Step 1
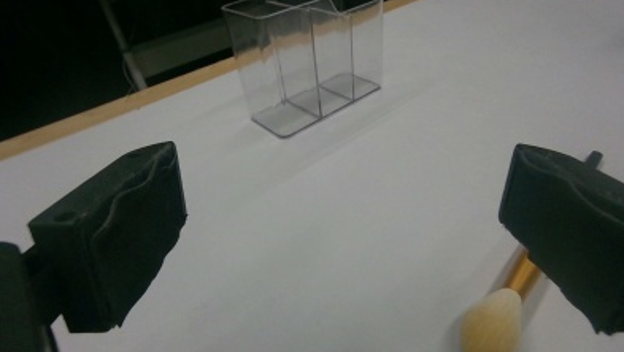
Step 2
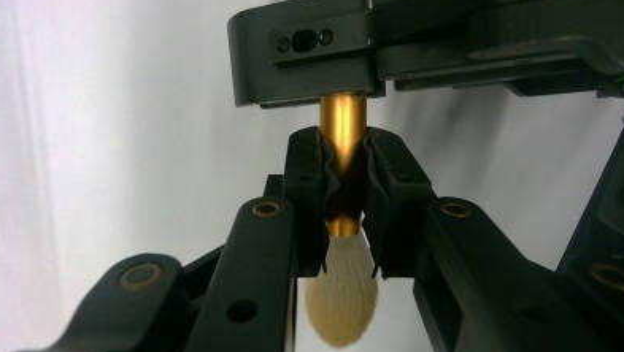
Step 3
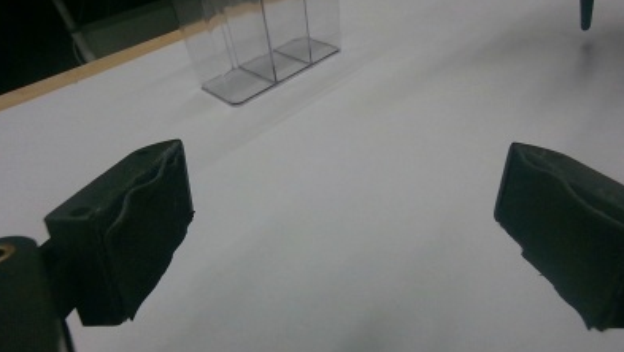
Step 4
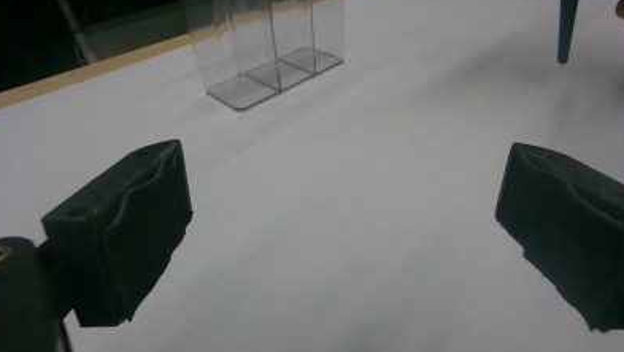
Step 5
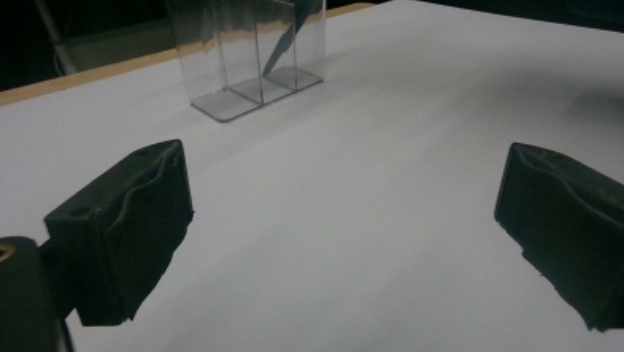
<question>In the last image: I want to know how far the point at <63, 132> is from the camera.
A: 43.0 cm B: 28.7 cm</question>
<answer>B</answer>
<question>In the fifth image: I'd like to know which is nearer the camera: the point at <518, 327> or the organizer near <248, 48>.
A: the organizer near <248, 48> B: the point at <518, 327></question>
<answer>B</answer>
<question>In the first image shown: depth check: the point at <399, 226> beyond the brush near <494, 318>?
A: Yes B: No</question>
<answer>A</answer>
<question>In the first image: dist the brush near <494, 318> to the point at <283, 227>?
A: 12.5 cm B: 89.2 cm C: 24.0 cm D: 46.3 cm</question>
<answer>A</answer>
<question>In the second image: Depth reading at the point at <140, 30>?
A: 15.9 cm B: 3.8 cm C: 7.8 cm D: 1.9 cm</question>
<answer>A</answer>
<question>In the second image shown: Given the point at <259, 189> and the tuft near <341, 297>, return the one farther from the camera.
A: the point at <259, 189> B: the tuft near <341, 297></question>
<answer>A</answer>
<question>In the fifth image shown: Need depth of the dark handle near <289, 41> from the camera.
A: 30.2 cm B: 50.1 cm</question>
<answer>A</answer>
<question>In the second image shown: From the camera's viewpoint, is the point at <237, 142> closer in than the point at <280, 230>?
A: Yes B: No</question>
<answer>B</answer>
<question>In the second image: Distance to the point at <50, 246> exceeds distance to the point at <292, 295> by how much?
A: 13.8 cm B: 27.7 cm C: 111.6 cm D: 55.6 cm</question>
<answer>A</answer>
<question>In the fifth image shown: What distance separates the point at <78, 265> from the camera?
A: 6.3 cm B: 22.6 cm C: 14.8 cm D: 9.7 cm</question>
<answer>A</answer>
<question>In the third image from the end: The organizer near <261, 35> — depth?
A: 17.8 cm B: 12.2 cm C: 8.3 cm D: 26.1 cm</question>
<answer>D</answer>
